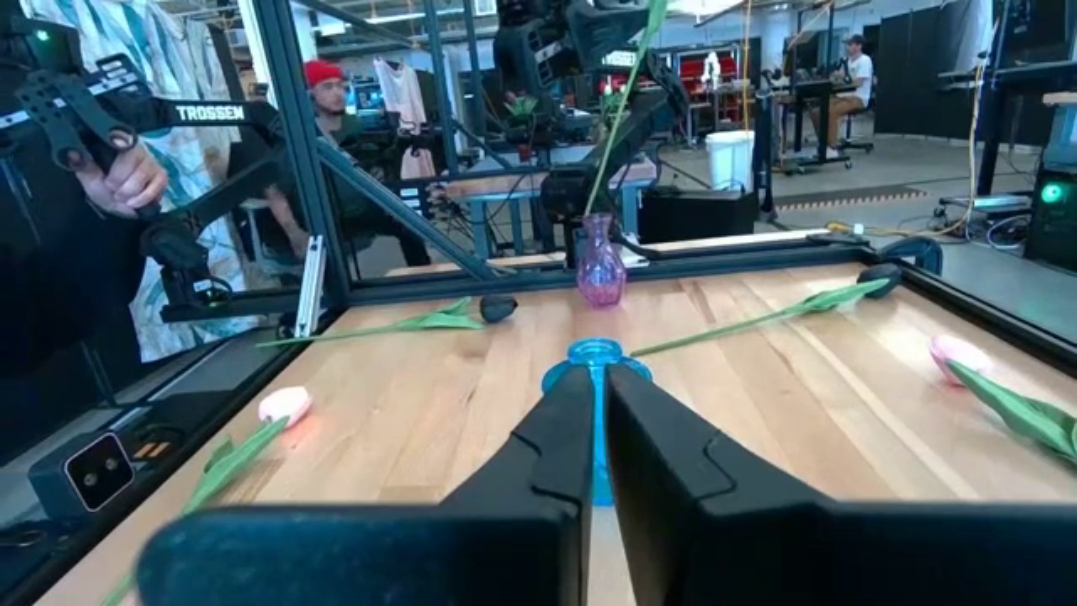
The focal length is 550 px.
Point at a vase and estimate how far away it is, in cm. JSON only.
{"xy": [599, 268], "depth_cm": 66.4}
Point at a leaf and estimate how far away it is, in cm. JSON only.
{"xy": [1037, 421], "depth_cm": 35.6}
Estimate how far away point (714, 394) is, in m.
0.457
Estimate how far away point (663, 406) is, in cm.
8.2
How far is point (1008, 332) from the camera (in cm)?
48.6
